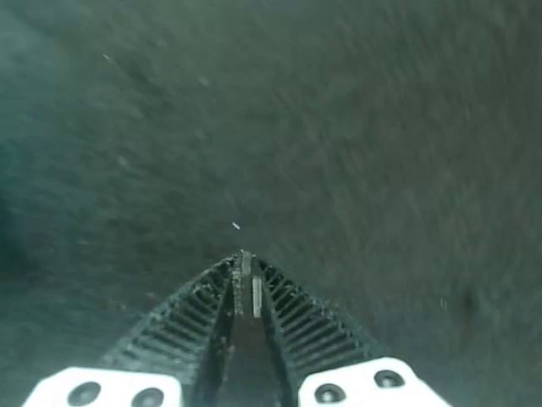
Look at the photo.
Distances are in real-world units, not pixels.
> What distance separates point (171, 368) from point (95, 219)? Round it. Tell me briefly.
The distance is about 7 cm.
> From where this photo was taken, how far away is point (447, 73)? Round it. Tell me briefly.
That's 14 cm.
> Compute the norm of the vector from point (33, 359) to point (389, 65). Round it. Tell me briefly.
Approximately 16 cm.
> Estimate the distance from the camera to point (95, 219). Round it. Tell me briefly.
Approximately 13 cm.
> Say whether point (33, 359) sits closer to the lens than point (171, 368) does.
no
